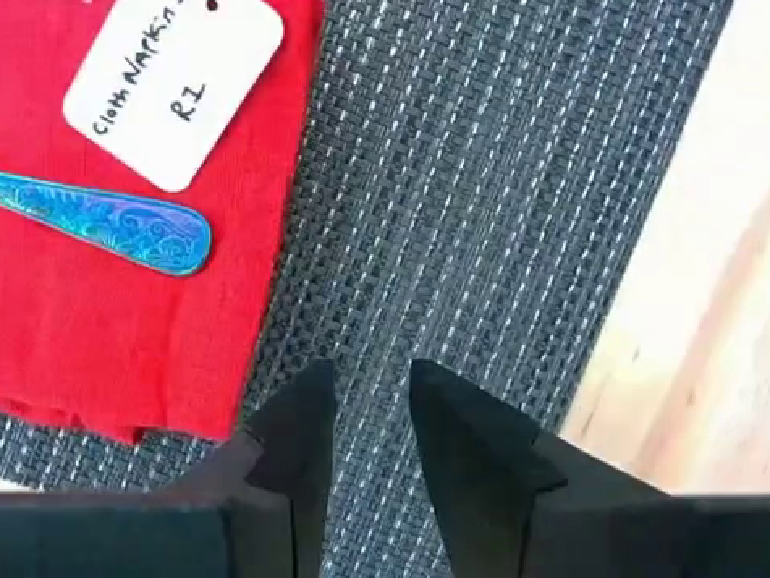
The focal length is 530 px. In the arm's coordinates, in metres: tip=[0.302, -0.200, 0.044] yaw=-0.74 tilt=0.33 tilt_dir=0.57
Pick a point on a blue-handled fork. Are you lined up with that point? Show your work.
Blue-handled fork: pixel (47, 214)
Where the gripper would land: (349, 354)
Error right in the image ≈ -0.078 m
Error up in the image ≈ 0.038 m
Image right, in the arm's axes = (cos(yaw), sin(yaw)) = (cos(-0.74), sin(-0.74)) = (0.738, -0.674)
Image up, in the arm's axes = (-sin(yaw), cos(yaw)) = (0.674, 0.738)
Move = error right × image right + error up × image up = -0.078 × (0.738, -0.674) + 0.038 × (0.674, 0.738) = (-0.032, 0.081) m
Goal = tip + move = (0.302, -0.200) + (-0.032, 0.081) = (0.270, -0.119) m
Length of the move = √((-0.032)² + 0.081²) = 0.087 m
Lined up (within 0.02 m)? 0.087 ≥ 0.02, so no
